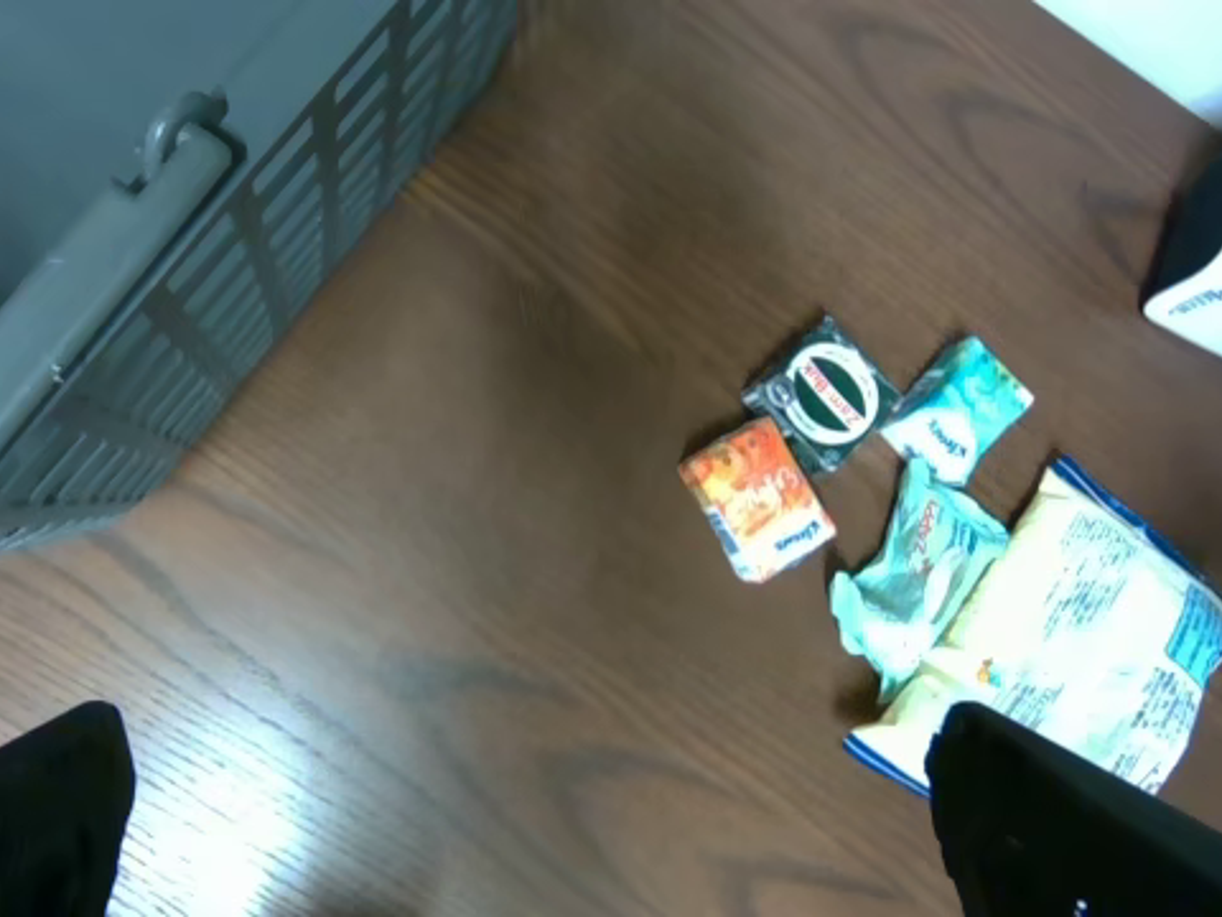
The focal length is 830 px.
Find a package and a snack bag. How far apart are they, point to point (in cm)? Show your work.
Package: pixel (747, 480), depth ≈ 43.1 cm
Snack bag: pixel (899, 602), depth ≈ 44.0 cm
Difference across the image ≈ 10.7 cm
Depth difference = 44.0 − 43.1 = 0.9 cm
Straight-line distance = √(difference across the image² + depth difference²) = √(10.7² + 0.9²) = 10.7 cm
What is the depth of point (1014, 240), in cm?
50.8
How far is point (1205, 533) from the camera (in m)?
0.503
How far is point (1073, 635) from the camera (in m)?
0.421
